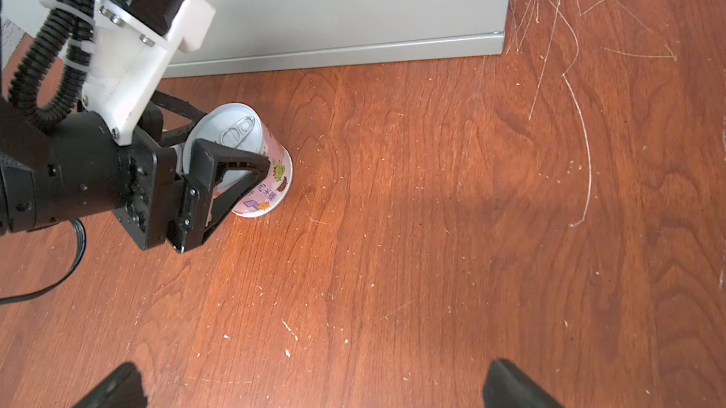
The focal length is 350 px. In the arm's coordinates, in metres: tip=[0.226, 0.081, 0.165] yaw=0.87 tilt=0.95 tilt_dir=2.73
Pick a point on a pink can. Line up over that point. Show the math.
Pink can: at (231, 126)
Going straight down, the gripper lands at: (398, 364)
Error right in the picture ≈ -0.112 m
Error up in the picture ≈ 0.168 m
Picture right, in the arm's axes = (cos(yaw), sin(yaw)) = (cos(0.87), sin(0.87)) = (0.645, 0.764)
Picture up, in the arm's axes = (-sin(yaw), cos(yaw)) = (-0.764, 0.645)
Move = error right × picture right + error up × picture up = -0.112 × (0.645, 0.764) + 0.168 × (-0.764, 0.645) = (-0.201, 0.023) m
Target = tip + move = (0.226, 0.081) + (-0.201, 0.023) = (0.025, 0.104) m
Length of the move = √((-0.201)² + 0.023²) = 0.202 m
Already lined up (within 0.02 m)? 0.202 ≥ 0.02, so no
